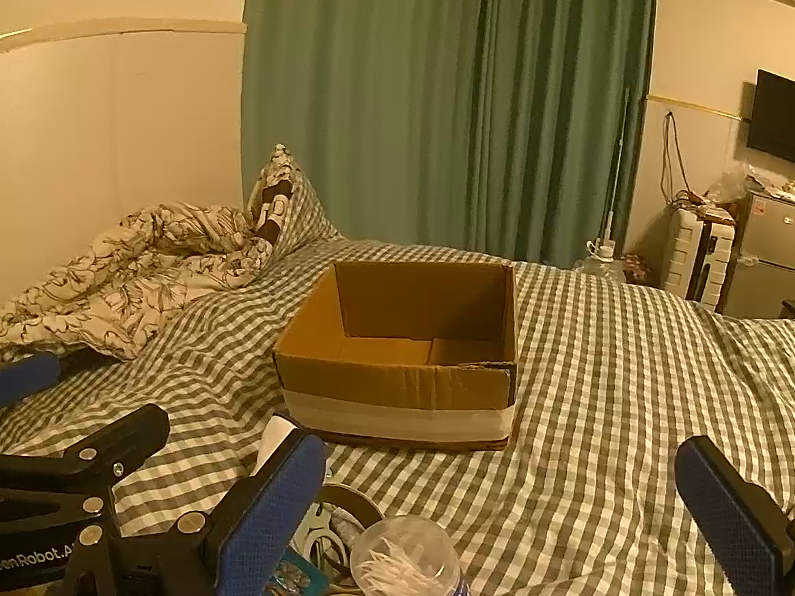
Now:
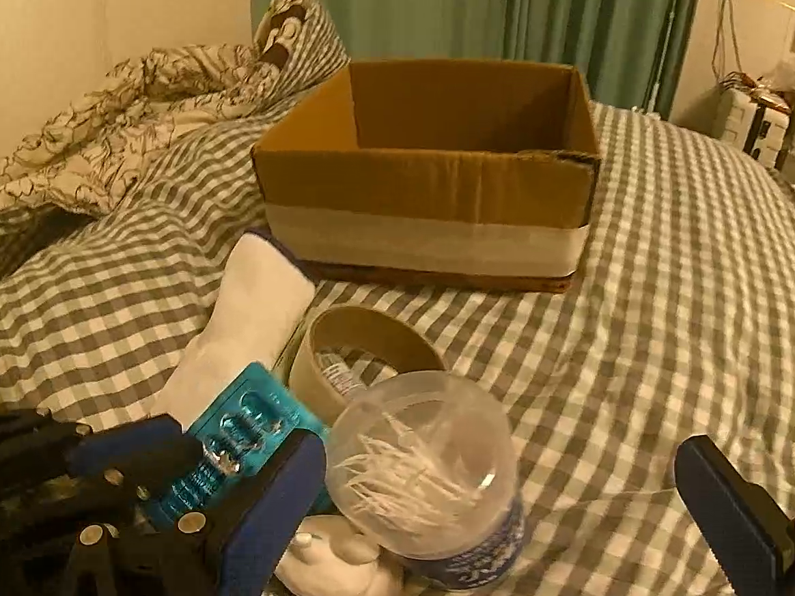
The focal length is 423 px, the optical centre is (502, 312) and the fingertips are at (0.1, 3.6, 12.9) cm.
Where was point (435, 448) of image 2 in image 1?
[414, 559]
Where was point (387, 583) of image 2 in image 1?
out of view
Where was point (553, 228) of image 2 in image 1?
[489, 410]
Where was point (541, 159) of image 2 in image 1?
[474, 368]
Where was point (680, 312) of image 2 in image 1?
[590, 457]
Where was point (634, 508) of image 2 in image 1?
[545, 591]
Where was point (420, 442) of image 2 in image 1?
[404, 554]
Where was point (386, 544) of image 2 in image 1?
out of view
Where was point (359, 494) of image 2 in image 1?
[370, 582]
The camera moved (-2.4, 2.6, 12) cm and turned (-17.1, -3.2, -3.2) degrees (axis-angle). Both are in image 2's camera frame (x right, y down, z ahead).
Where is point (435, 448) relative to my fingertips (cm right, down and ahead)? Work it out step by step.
Match in image 1: (414, 559)
Lens distortion: too large to triangulate
Depth ≈ 12.7 cm
Right of the camera ≈ -2.1 cm
Down from the camera ≈ 4.3 cm
From the fingertips = (right, down, depth) − fingertips = (-2.1, 4.3, 12.7) − (0.1, 3.6, 12.9) = (-2.2, 0.7, -0.2) cm
If I closed now, would that point be between the fingertips? maybe
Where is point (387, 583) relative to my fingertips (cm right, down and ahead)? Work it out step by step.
Match in image 1: out of view, so can't triangulate
Depth ≈ 13.7 cm
Right of the camera ≈ -4.5 cm
Down from the camera ≈ 10.7 cm
From the fingertips = (right, down, depth) − fingertips = (-4.5, 10.7, 13.7) − (0.1, 3.6, 12.9) = (-4.6, 7.1, 0.8) cm
If I closed now, would that point be between the fingertips? no
